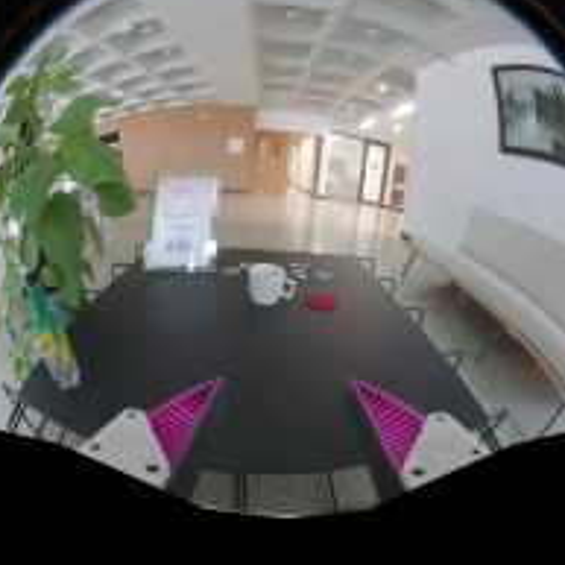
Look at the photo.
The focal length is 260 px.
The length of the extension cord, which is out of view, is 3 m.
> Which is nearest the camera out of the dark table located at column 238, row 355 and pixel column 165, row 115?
the dark table located at column 238, row 355
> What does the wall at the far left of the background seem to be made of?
It seems to be made of wood panels.
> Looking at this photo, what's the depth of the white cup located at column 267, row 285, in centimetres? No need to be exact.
62 cm
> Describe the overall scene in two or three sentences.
A gripper with magenta ribbed fingers faces a black table in a bright indoor lobby. A patterned mug, a red disc, a sign in a clear stand and a few small items are on the table, with a spray bottle and a leafy plant on the left. A padded bench and a framed picture are along the white wall on the right.
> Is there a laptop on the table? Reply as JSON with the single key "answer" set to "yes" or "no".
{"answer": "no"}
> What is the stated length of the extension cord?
3 m
